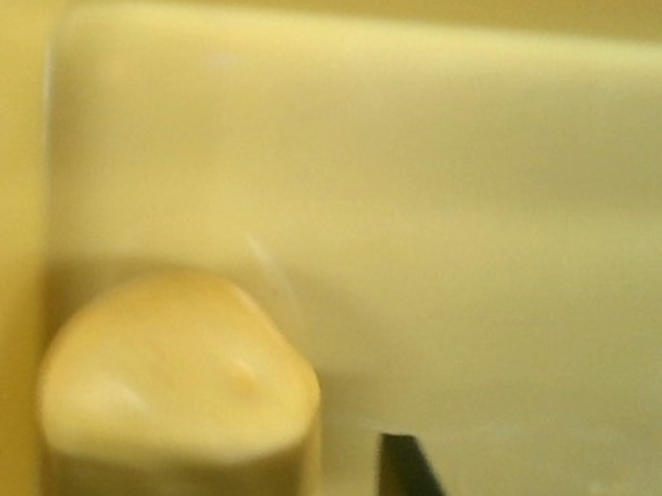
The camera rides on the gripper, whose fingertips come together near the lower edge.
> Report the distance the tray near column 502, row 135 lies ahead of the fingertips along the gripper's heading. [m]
0.012 m
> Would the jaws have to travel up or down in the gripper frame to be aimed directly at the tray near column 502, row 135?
up
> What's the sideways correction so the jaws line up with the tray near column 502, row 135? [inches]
2.9 in right
